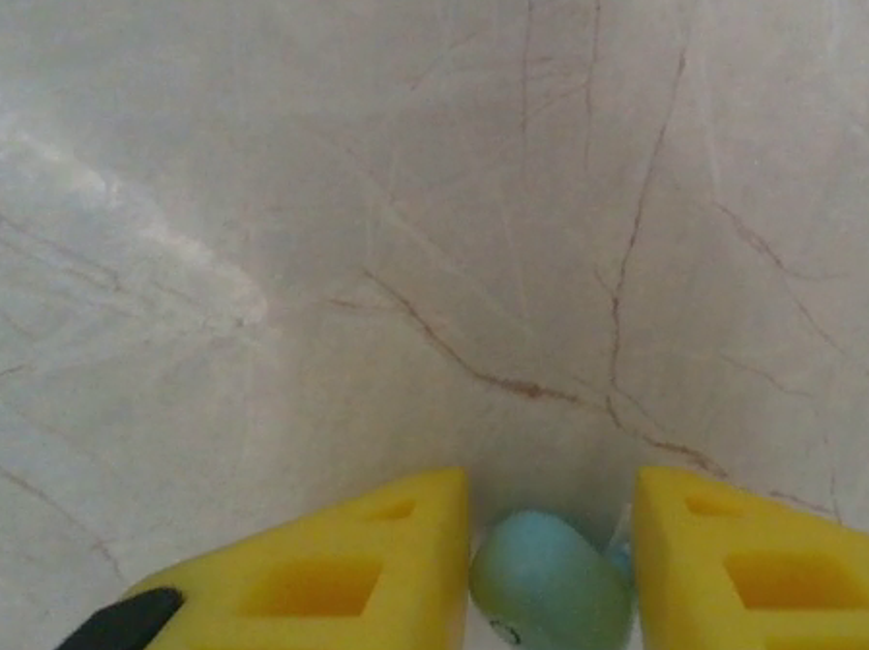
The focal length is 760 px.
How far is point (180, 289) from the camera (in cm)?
8.2
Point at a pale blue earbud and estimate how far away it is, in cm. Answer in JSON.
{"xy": [556, 600], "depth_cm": 8.3}
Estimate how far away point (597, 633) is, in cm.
8.5
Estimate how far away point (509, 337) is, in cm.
8.7
